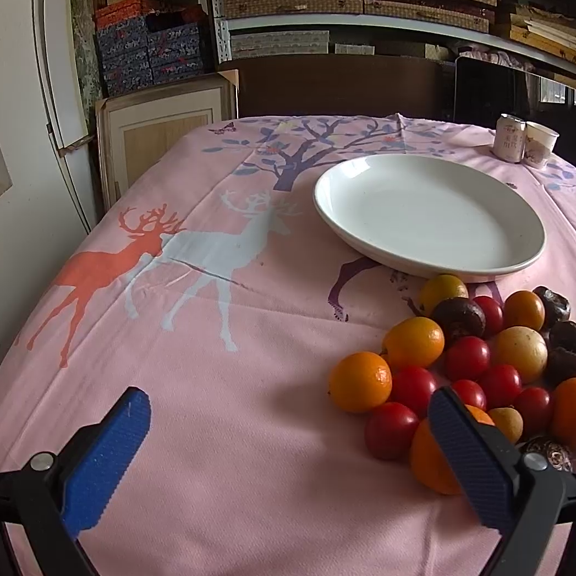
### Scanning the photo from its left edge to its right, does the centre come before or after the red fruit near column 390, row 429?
before

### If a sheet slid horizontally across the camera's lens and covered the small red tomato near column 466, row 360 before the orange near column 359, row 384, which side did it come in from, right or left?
right

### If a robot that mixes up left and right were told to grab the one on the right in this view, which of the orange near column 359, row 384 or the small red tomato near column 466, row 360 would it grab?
the orange

